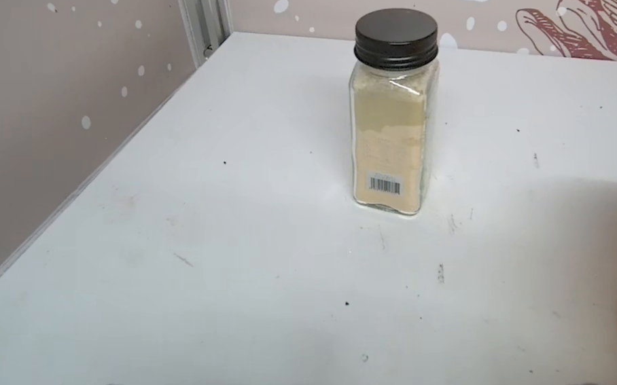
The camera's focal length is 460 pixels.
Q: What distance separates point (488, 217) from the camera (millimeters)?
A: 265 millimeters
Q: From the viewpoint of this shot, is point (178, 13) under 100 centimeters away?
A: yes
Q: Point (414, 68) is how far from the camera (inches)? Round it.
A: 8 inches
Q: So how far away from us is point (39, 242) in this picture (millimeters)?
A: 289 millimeters
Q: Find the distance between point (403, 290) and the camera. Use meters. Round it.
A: 0.24 meters
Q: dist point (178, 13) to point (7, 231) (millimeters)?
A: 249 millimeters
